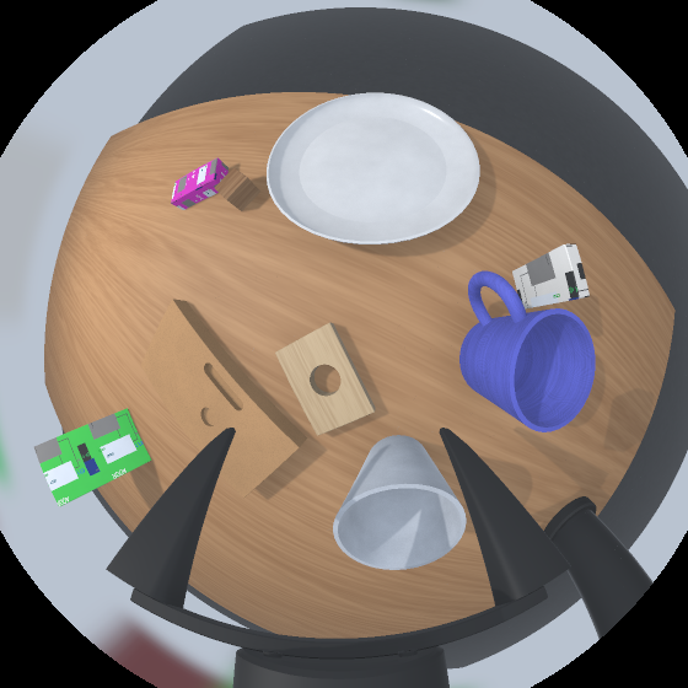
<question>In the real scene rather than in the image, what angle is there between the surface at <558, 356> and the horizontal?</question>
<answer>approx. 90 deg</answer>
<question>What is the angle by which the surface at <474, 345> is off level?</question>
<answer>approx. 90 deg</answer>
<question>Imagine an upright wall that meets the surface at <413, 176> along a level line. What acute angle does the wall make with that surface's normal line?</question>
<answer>approx. 0 deg</answer>
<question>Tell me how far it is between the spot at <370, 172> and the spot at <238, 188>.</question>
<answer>approx. 13 centimetres</answer>
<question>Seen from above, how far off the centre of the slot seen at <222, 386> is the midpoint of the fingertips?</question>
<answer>approx. 13 centimetres</answer>
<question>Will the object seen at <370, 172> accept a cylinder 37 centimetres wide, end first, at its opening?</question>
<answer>no</answer>
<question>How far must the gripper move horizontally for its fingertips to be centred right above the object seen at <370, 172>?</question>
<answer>approx. 23 centimetres</answer>
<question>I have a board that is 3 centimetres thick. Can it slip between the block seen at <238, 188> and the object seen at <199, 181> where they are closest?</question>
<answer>no</answer>
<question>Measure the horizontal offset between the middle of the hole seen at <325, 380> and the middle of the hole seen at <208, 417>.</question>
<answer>approx. 13 centimetres</answer>
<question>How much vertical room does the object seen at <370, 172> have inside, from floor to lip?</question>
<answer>approx. 2 centimetres</answer>
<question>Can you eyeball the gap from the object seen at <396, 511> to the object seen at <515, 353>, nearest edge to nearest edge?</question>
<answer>approx. 6 centimetres</answer>
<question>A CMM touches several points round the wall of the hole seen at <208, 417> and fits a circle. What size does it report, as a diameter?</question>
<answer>approx. 2 centimetres</answer>
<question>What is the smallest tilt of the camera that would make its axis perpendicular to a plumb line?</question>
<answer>approx. 80 deg</answer>
